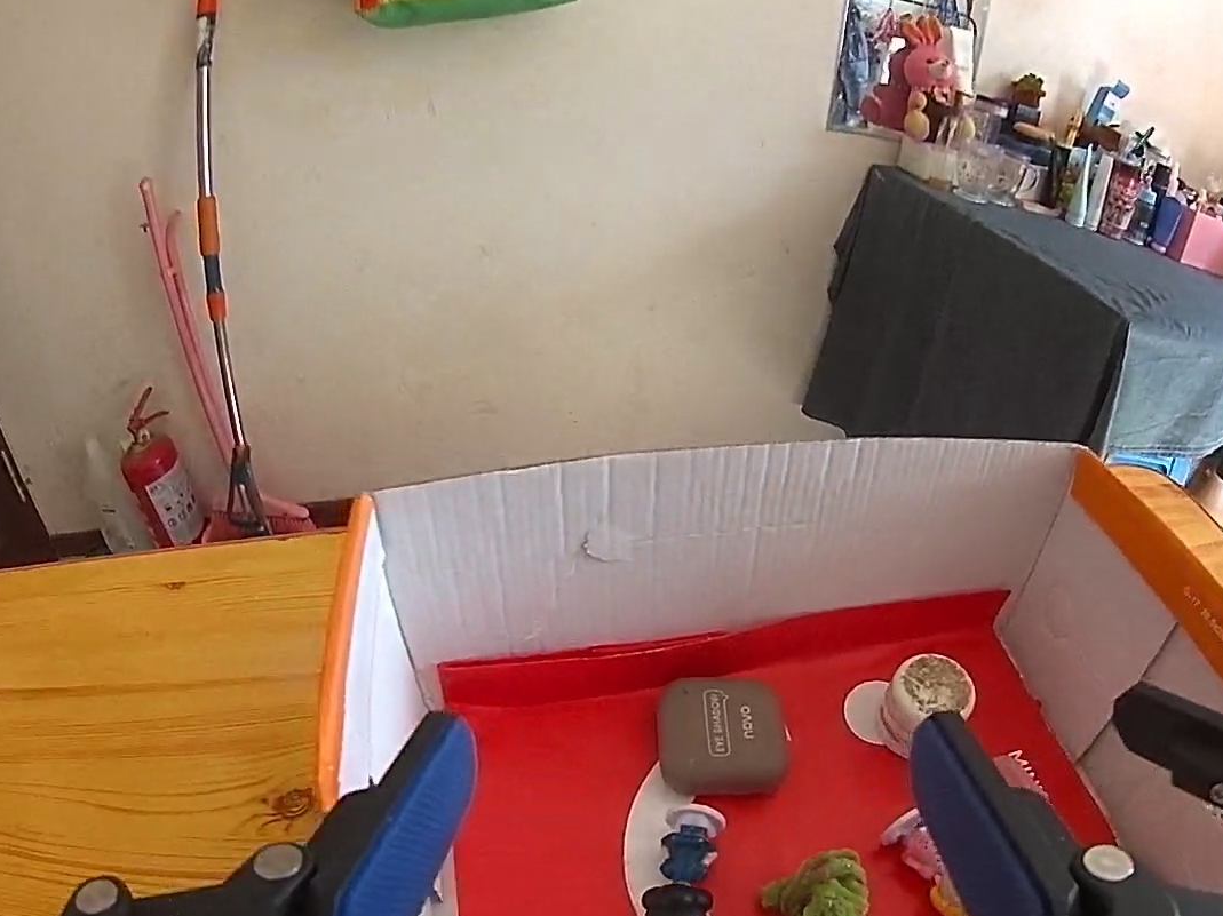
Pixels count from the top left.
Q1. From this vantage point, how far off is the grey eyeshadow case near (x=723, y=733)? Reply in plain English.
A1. In camera coordinates, the grey eyeshadow case near (x=723, y=733) has a depth of 25.1 cm.

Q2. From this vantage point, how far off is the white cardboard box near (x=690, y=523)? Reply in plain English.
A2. In camera coordinates, the white cardboard box near (x=690, y=523) has a depth of 24.6 cm.

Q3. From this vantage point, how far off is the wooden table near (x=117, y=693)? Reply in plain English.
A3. In camera coordinates, the wooden table near (x=117, y=693) has a depth of 24.9 cm.

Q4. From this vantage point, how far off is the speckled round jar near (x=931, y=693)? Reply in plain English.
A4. In camera coordinates, the speckled round jar near (x=931, y=693) has a depth of 25.5 cm.

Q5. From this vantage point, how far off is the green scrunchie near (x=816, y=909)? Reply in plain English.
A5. In camera coordinates, the green scrunchie near (x=816, y=909) has a depth of 19.0 cm.

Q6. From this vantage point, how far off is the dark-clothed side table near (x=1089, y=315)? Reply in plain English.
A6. In camera coordinates, the dark-clothed side table near (x=1089, y=315) has a depth of 69.9 cm.

